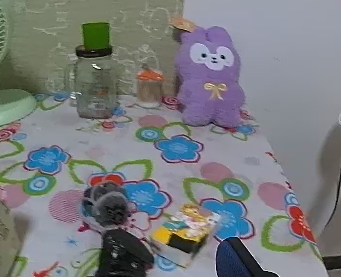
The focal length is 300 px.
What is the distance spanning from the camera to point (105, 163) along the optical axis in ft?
1.510

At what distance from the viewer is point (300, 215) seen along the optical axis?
0.396 metres

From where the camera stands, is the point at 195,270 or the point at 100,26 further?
the point at 100,26

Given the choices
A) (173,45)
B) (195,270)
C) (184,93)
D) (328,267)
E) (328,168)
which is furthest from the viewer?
(328,267)

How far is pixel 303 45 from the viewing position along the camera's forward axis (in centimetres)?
67.5

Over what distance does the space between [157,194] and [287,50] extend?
505 mm

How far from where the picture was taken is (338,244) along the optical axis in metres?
1.060

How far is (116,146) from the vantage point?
50.9 cm

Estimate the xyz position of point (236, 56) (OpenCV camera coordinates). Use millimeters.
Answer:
(145, -171, 614)

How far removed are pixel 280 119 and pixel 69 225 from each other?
618 millimetres

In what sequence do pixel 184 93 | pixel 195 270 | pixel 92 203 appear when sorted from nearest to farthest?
pixel 195 270 → pixel 92 203 → pixel 184 93

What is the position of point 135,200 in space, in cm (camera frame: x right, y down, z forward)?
(-4.6, 8.2, 39.6)

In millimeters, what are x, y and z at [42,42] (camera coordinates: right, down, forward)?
(-294, -233, 646)

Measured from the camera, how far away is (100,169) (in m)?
0.447

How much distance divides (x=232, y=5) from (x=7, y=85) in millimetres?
585

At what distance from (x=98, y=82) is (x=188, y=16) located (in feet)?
0.848

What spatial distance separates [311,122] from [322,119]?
3.6cm

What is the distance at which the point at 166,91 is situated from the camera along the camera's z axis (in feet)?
2.371

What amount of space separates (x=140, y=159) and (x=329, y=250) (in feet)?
3.372

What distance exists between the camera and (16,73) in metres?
0.675

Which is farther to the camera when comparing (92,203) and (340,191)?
(340,191)

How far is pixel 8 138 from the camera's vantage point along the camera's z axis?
0.502 metres

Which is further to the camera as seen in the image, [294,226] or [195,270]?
[294,226]
